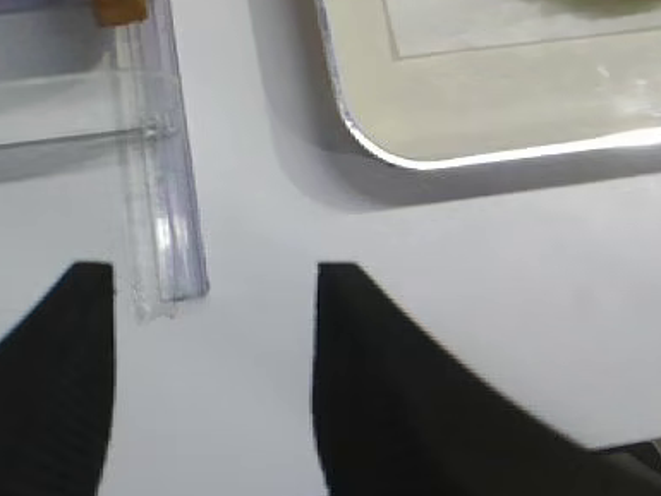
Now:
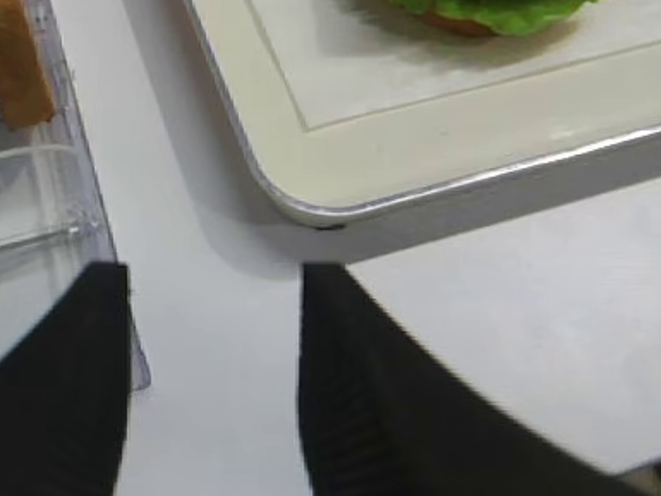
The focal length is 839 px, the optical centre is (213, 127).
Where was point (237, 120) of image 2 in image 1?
[329, 47]
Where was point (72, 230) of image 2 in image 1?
[149, 133]
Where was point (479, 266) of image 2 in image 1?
[544, 231]
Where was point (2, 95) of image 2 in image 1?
[98, 1]
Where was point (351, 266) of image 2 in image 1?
[416, 211]
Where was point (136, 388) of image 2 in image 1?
[194, 298]
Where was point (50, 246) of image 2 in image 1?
[126, 142]
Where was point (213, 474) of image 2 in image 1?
[255, 388]
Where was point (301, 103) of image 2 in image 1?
[396, 29]
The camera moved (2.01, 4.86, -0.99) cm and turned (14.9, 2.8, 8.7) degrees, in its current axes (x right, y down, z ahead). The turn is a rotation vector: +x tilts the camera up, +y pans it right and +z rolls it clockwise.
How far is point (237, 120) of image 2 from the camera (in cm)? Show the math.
In image 1: (329, 47)
Lens distortion: small
With the camera's turn undone = (329, 47) rotated by (-14.9, -2.8, -8.7) degrees = (291, 252)
Disparity in y = 252 − 120 = 132 px
Pixels from centre = 252 − 127 = 125 px
Depth = (focal length × move down − pixels from centre × move ahead) / disparity = (839 × 4.86 − 125 × (-0.99)) / 132 = (4077.54 − (-123.75)) / 132 = 4201.29 / 132 = 31.8 cm
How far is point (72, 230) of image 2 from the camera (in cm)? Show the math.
In image 1: (149, 133)
Lens distortion: small
With the camera's turn undone = (149, 133) rotated by (-14.9, -2.8, -8.7) degrees = (123, 370)
Disparity in y = 370 − 230 = 140 px
Pixels from centre = 370 − 127 = 243 px
Depth = (focal length × move down − pixels from centre × move ahead) / disparity = (839 × 4.86 − 243 × (-0.99)) / 140 = (4077.54 − (-240.57)) / 140 = 4318.11 / 140 = 30.8 cm
